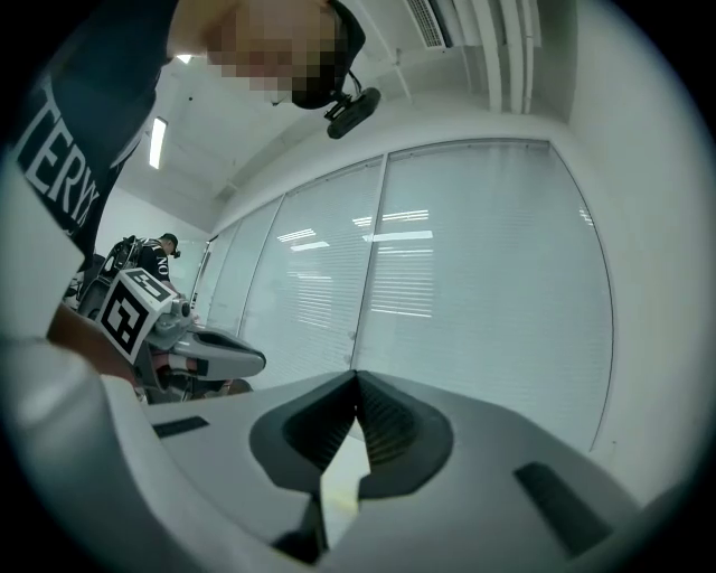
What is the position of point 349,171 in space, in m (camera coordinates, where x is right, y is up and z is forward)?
(-0.068, 0.809, 1.084)

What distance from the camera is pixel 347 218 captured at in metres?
0.94

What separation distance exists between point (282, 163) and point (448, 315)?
240.8cm

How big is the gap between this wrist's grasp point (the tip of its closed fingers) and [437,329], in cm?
57.0

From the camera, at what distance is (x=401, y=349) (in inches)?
24.41

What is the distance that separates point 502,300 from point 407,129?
4.144 ft

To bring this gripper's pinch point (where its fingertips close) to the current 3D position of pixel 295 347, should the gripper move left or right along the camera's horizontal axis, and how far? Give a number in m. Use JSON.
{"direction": "left", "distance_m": 0.329}

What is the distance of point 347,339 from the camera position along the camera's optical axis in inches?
28.57

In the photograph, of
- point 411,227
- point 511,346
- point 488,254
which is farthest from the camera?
point 411,227

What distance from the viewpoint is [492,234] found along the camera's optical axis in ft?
1.85

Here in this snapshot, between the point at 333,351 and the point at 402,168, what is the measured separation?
1.08 meters

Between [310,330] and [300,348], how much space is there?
4.52 inches

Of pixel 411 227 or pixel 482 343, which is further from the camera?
pixel 411 227

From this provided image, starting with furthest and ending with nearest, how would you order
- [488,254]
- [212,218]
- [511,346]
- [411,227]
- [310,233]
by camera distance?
[212,218], [310,233], [411,227], [488,254], [511,346]

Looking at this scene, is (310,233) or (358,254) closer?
(358,254)

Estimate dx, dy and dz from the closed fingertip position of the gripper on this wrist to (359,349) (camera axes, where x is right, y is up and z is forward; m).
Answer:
(0.010, -0.228, 0.589)

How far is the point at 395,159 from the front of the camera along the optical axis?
3.027ft

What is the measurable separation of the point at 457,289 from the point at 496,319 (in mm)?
179

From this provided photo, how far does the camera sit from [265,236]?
1.32 m

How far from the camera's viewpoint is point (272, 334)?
3.122 feet

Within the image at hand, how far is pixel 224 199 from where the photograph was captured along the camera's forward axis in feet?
8.93

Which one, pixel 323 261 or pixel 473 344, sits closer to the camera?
pixel 473 344

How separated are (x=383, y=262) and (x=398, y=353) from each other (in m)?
0.40

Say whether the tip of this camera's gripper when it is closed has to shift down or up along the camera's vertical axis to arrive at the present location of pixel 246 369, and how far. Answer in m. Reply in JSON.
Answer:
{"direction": "down", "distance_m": 0.052}

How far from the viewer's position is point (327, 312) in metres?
0.81

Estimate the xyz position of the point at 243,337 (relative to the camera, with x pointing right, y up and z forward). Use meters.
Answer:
(-0.869, -0.400, 1.096)

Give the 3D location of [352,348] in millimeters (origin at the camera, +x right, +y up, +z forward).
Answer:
(-26, -279, 704)
